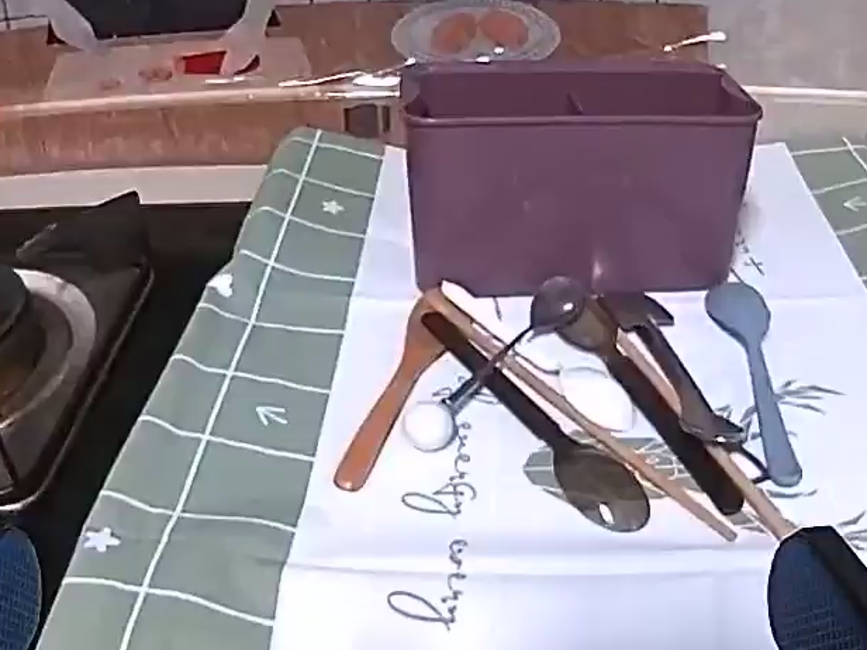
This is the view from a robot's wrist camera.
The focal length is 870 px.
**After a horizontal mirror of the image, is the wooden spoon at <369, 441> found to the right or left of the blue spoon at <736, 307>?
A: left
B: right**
B: right

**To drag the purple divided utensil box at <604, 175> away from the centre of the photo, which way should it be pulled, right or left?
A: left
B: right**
B: right

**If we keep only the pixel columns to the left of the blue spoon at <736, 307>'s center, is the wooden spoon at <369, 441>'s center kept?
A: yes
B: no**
A: yes

